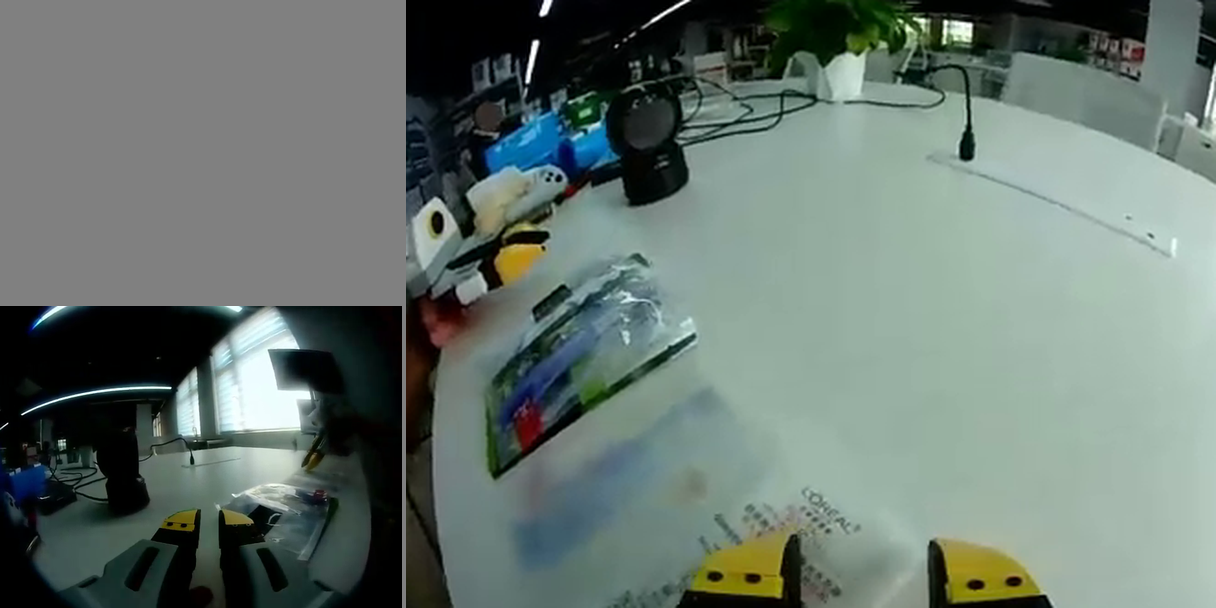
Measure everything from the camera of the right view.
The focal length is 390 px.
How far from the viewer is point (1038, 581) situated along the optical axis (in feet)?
0.31

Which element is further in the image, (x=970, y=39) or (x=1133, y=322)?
(x=970, y=39)

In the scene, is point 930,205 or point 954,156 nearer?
point 930,205

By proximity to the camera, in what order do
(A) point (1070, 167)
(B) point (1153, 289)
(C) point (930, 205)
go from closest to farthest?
(B) point (1153, 289)
(C) point (930, 205)
(A) point (1070, 167)

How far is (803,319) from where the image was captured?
219mm

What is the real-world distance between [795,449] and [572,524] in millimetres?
115

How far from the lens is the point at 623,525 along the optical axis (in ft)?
0.43

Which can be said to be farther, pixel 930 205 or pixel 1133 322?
pixel 930 205

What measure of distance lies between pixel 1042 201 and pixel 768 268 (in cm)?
26.9

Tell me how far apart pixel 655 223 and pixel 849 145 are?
0.872ft

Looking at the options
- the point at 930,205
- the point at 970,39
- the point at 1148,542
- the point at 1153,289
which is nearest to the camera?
the point at 1148,542

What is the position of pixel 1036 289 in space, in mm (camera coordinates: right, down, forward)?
(142, -13, 218)

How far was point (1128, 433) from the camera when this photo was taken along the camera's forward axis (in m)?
0.13

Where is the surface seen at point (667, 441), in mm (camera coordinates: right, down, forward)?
(-69, 61, 164)

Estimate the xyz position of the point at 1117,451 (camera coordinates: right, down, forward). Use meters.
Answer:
(0.135, 0.063, 0.124)

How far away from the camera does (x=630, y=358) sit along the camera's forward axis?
20.1cm

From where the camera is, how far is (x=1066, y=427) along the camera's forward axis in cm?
14.0

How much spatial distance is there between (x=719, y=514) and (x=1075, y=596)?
0.14 meters

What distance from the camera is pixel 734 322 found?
8.90 inches

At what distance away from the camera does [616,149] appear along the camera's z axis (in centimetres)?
37.9

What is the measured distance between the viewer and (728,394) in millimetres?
183

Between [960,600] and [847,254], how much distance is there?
0.23 m

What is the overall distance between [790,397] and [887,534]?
0.254ft
